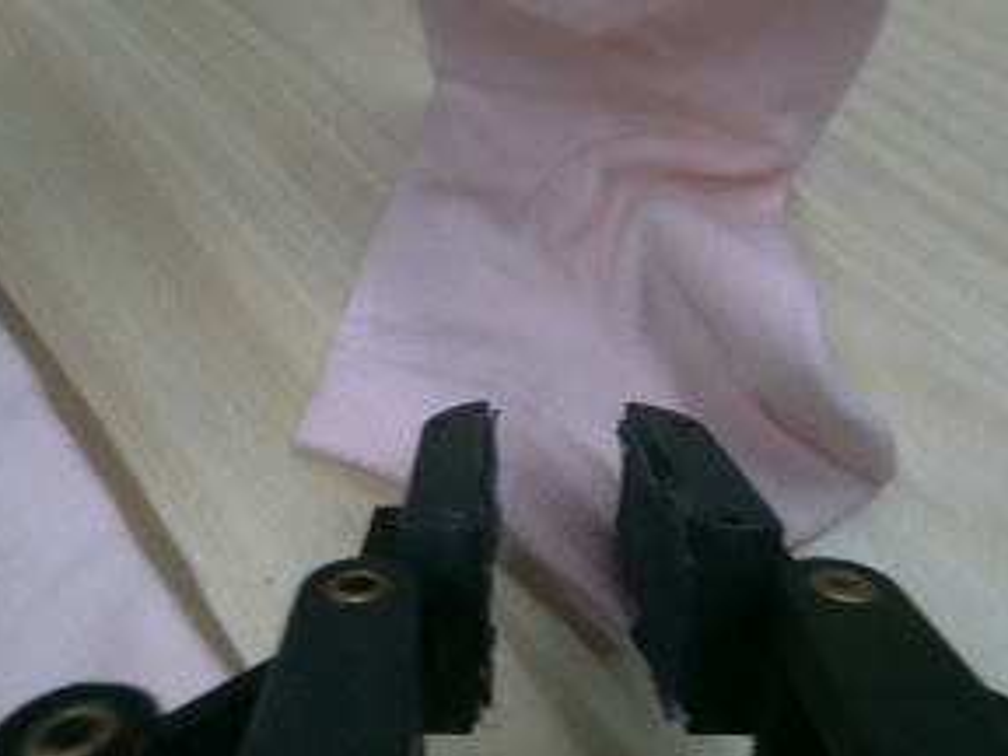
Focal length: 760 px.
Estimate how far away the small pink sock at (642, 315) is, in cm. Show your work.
Real size ≈ 7.5 cm
Opposite edges: (344, 315), (817, 315)
Size in the image = 817 − 344 = 473 px
Distance from the camera = focal length × real size / size in the image = 760 × 7.5 / 473 = 12.1 cm
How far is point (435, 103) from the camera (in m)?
0.150
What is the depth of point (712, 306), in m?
0.111
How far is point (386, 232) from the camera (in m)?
0.137
